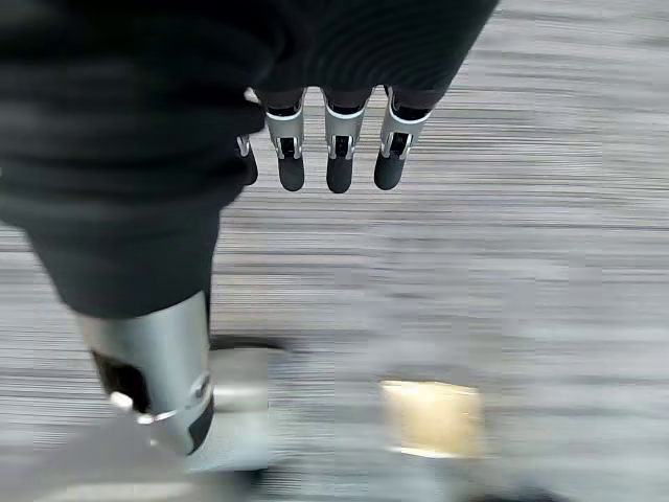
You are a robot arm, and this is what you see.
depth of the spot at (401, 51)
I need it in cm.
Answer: 7.4 cm.
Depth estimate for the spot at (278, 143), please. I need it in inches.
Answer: 6.3 in.
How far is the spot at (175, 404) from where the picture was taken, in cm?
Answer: 7.4 cm.
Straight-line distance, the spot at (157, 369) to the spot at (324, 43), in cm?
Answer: 7.2 cm.
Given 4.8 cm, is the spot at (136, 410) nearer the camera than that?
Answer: Nope.
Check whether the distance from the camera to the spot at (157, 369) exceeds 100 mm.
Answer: Nope.
